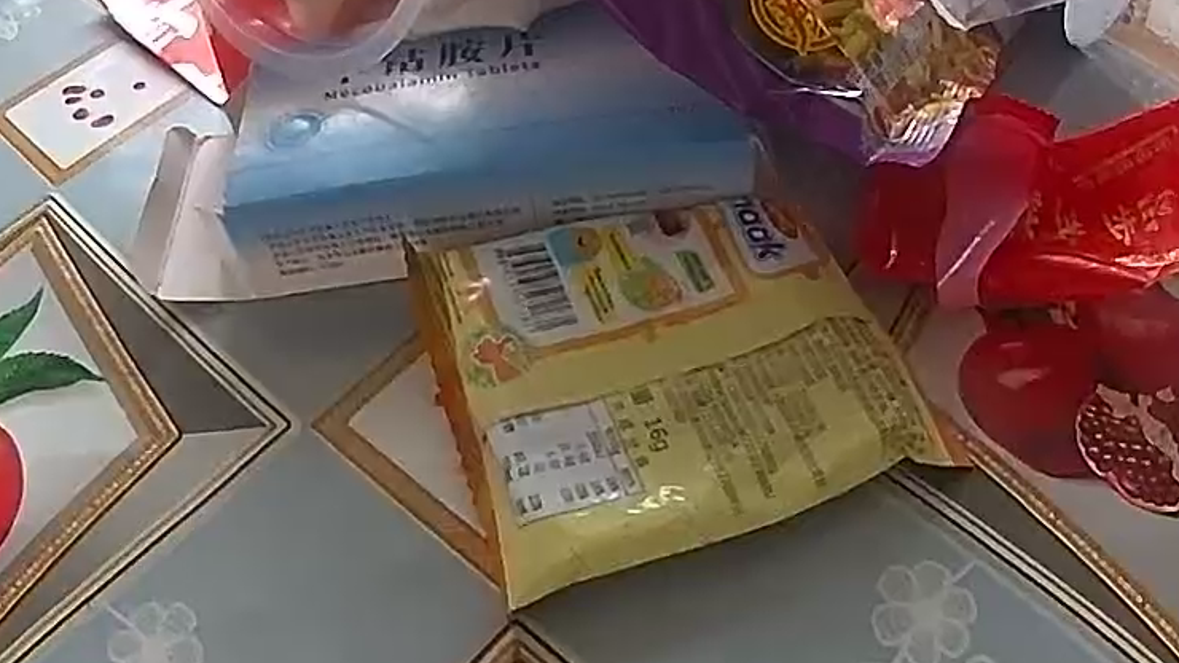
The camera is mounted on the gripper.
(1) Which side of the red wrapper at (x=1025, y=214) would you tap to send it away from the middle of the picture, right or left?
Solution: Left.
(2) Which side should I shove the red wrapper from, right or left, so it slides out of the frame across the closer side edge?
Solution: Left.
